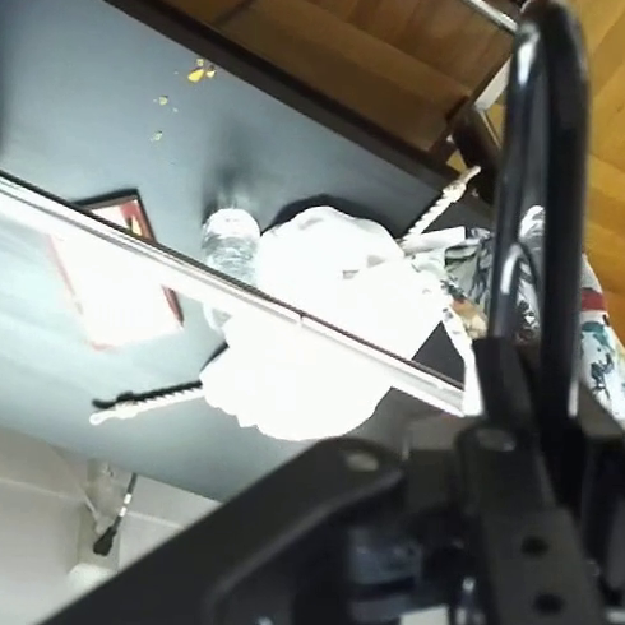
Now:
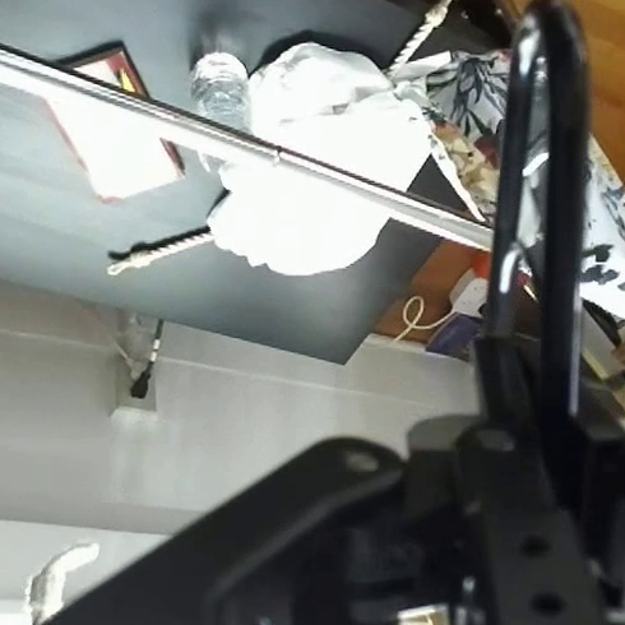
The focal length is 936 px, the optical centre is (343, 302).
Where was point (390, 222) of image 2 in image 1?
[391, 391]
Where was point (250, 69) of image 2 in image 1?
[263, 228]
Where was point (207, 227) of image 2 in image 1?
[199, 382]
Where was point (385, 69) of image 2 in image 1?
[399, 238]
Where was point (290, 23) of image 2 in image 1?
[306, 186]
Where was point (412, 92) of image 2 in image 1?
[430, 265]
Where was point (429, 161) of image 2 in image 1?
[439, 331]
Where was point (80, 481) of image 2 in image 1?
out of view
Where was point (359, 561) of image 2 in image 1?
on the gripper
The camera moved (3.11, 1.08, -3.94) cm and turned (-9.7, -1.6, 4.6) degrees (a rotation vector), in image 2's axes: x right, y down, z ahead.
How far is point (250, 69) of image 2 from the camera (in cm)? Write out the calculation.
In image 1: (263, 228)
Lens distortion: small
Without the rotation = (263, 228) rotated by (9.7, 1.6, -4.6) degrees = (275, 71)
Shift in x = 275 - 250 = 25 px
Pixels from centre = 275 - 343 = -68 px
Depth = (focal length * move right - pixels from centre * move ahead) / shift = (936 * 3.11 - (-68) * (-3.94)) / 25 = (2910.96 - 267.92) / 25 = 2643.04 / 25 = 105.7 cm
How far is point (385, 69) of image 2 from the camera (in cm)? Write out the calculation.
In image 1: (399, 238)
Lens distortion: small
Without the rotation = (399, 238) rotated by (9.7, 1.6, -4.6) degrees = (415, 70)
Shift in x = 415 - 385 = 30 px
Pixels from centre = 415 - 343 = 72 px
Depth = (focal length * move right - pixels from centre * move ahead) / shift = (936 * 3.11 - 72 * (-3.94)) / 30 = (2910.96 - (-283.68)) / 30 = 3194.64 / 30 = 106.5 cm
